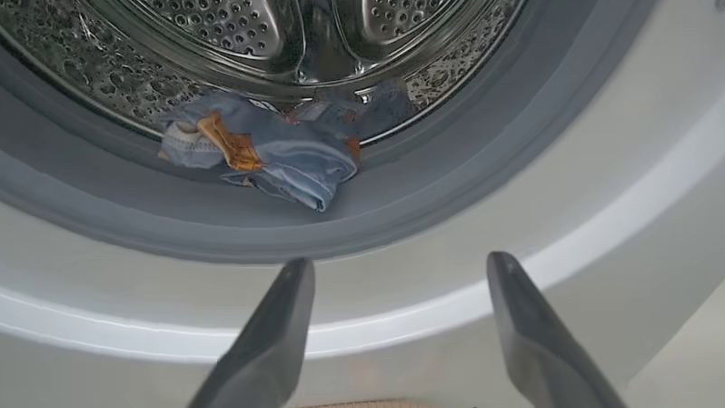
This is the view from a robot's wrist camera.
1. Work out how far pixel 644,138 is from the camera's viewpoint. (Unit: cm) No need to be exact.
21 cm.
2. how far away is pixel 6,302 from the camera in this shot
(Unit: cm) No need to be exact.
25 cm.
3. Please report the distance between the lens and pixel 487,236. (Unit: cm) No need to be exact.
25 cm.
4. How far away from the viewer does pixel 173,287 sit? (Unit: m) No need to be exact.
0.26 m.
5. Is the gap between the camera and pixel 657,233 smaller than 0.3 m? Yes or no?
Yes.
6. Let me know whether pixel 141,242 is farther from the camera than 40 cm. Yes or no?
No.
